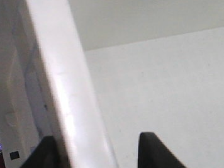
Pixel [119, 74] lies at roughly 35.4 centimeters from the camera.
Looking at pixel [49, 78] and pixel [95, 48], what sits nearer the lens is pixel [49, 78].
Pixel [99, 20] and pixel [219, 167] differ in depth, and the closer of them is pixel [99, 20].
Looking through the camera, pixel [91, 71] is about 34.2 centimeters away.
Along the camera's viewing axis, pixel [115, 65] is 35.6 centimeters out.
